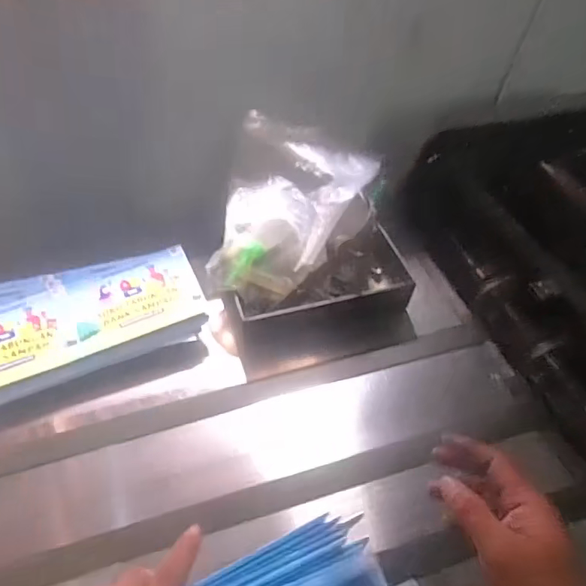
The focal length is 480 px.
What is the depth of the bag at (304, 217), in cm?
62.8
